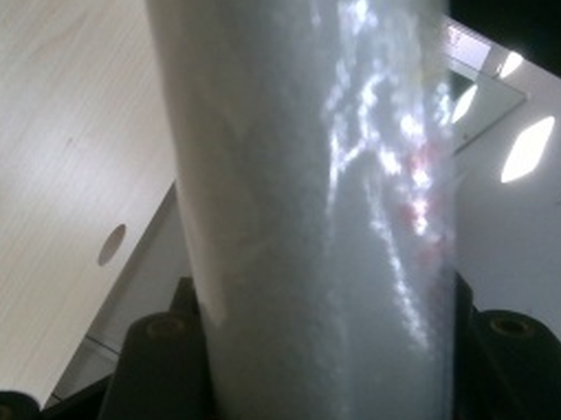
In camera coordinates, the surface at (x=278, y=394) has a depth of 0.064 meters.
Along the camera's viewing axis, the surface at (x=47, y=29) is 0.243 meters out.
In the real scene, the surface at (x=401, y=289) and the surface at (x=71, y=341) are separated by 0.536 meters, point to point.
The range from the camera to the surface at (x=401, y=289) is 0.064 meters.
Behind the surface at (x=139, y=410), at a greater camera distance, sits the surface at (x=25, y=293), by 0.305 meters.
The surface at (x=71, y=341) lies at roughly 0.519 meters from the camera.
In camera coordinates, the surface at (x=7, y=51) has a depth of 0.225 meters.
